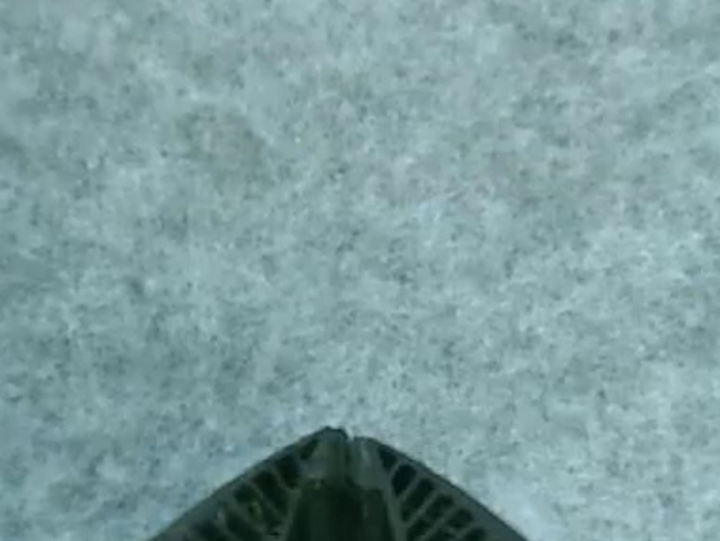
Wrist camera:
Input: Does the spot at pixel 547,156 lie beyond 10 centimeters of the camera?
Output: Yes.
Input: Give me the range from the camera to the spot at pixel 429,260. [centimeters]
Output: Approximately 13.9 centimeters.
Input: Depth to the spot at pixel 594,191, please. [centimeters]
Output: Approximately 13.9 centimeters.
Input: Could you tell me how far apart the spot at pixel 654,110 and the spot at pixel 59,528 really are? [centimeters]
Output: Approximately 11.7 centimeters.
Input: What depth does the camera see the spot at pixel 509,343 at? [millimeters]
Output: Approximately 136 millimeters.
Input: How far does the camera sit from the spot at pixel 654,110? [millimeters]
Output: Approximately 141 millimeters.
